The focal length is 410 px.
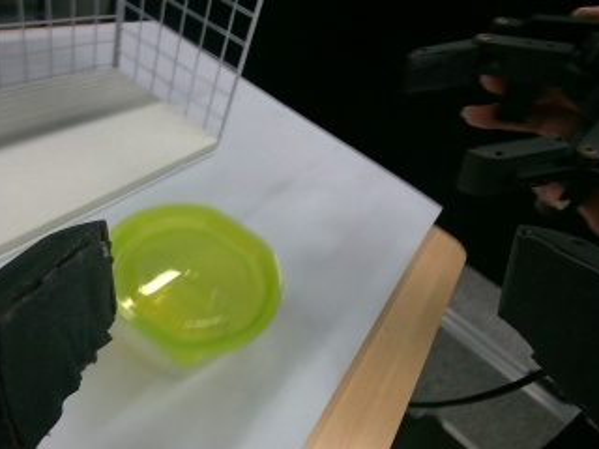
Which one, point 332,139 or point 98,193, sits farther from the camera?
point 332,139

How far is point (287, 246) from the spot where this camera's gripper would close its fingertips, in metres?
0.252

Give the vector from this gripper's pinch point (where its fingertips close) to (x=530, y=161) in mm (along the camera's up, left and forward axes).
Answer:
(34, -97, 65)

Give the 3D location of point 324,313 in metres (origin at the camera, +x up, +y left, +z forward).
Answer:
(-0.071, -0.020, 0.326)

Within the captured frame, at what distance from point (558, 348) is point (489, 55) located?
0.669ft

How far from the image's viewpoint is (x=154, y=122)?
395mm

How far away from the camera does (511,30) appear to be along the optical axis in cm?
24.0

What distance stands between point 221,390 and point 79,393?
0.081 m

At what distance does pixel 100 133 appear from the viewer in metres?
0.352

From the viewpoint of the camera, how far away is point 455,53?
235mm

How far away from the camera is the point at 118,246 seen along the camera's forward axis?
221mm

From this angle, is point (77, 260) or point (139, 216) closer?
point (77, 260)

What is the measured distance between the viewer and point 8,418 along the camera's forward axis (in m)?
0.056

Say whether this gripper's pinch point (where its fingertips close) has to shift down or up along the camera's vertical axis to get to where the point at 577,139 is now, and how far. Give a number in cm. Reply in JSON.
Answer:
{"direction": "up", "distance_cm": 4.5}

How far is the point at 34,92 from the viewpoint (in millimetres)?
355

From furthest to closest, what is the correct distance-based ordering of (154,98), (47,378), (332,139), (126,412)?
1. (332,139)
2. (154,98)
3. (126,412)
4. (47,378)

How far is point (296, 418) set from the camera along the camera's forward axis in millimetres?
256

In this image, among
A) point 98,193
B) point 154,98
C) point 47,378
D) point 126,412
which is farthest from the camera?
point 154,98

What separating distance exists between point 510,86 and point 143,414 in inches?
11.09

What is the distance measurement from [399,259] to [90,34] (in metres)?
0.447

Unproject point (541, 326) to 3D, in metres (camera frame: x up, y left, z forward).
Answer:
(-0.020, -0.046, 0.081)

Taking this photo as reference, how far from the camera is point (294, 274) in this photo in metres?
0.344

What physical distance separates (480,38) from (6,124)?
352 millimetres

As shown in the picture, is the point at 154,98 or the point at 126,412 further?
the point at 154,98

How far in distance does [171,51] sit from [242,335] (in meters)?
0.480

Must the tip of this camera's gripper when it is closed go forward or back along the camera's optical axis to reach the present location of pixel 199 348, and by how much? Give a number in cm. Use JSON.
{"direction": "forward", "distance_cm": 8.6}

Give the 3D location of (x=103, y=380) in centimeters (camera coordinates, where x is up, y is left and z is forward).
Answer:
(-9.0, 11.2, 22.5)
